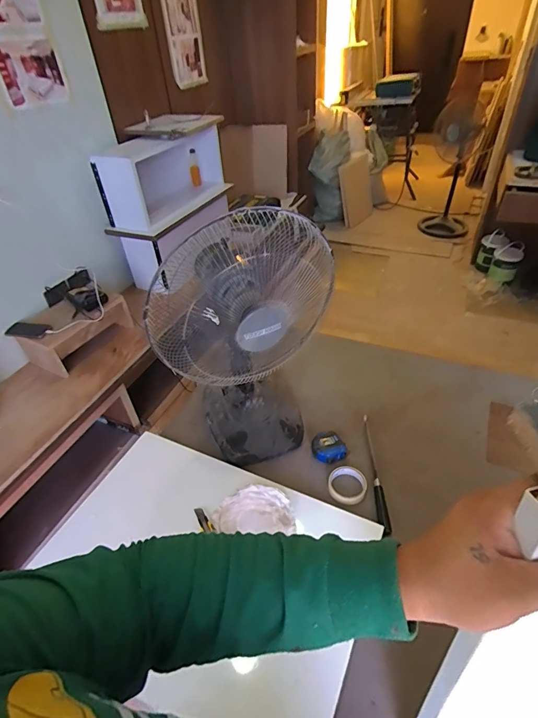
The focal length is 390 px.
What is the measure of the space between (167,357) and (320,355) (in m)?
0.553

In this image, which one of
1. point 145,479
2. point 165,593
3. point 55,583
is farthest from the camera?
point 145,479

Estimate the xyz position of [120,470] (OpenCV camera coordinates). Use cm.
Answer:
(-37.7, 28.1, 99.0)

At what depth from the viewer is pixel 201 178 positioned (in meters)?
2.073

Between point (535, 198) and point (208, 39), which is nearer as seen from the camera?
point (535, 198)

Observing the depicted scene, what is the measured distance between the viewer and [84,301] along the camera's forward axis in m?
1.643

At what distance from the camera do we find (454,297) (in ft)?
7.777

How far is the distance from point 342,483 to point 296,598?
0.658 meters

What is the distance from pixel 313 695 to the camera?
62.2cm

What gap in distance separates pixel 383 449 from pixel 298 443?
0.711 feet

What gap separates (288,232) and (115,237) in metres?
1.472

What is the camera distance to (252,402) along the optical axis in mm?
1067

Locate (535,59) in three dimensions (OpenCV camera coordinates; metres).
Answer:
(1.363, -1.531, 2.000)

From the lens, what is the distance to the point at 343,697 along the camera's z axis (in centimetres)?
64.0

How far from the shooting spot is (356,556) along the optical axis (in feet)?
0.992

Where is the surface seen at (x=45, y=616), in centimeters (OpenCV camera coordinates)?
(-14.7, 16.9, 25.7)

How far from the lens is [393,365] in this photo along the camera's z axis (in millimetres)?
1199

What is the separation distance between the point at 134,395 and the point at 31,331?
52.7 centimetres

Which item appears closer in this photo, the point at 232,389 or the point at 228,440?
the point at 228,440

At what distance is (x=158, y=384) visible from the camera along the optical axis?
1.916m

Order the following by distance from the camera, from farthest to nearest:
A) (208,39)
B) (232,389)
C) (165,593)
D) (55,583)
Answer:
1. (208,39)
2. (232,389)
3. (165,593)
4. (55,583)

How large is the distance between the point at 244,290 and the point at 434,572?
628 mm

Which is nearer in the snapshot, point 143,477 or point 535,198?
point 143,477
